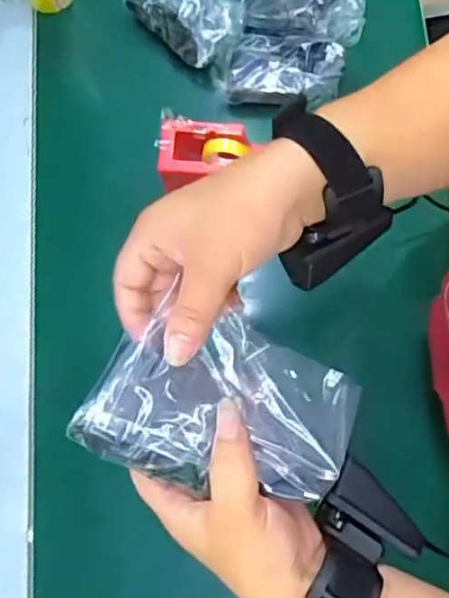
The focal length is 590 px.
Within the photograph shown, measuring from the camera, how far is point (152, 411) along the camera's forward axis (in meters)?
0.297

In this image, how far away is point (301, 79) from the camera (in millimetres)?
549

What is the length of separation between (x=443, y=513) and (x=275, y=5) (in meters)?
0.500

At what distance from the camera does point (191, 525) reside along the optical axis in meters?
0.309

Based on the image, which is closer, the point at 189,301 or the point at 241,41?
the point at 189,301

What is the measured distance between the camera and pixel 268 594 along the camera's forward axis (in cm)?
29.7

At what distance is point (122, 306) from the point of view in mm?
314

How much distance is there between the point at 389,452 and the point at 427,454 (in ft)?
0.124

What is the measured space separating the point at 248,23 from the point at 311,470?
1.450 feet

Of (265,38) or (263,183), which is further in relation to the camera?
(265,38)

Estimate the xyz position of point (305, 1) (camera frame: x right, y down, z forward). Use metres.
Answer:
(0.079, -0.290, 0.560)

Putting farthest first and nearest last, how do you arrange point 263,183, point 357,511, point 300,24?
1. point 300,24
2. point 357,511
3. point 263,183

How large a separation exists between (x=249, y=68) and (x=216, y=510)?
0.410 metres

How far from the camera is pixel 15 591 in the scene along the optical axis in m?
0.508

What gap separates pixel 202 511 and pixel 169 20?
462 mm

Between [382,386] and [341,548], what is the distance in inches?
10.41

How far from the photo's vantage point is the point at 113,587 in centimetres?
53.0

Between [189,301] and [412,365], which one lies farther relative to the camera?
[412,365]

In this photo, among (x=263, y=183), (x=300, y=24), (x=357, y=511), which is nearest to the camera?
(x=263, y=183)

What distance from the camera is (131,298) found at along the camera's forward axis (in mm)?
314

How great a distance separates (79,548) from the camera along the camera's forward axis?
1.777 ft

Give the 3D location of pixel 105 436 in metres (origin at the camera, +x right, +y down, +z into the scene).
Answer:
(-0.055, 0.064, 0.286)

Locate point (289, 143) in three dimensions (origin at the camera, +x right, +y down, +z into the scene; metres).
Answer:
(0.032, -0.077, 0.287)
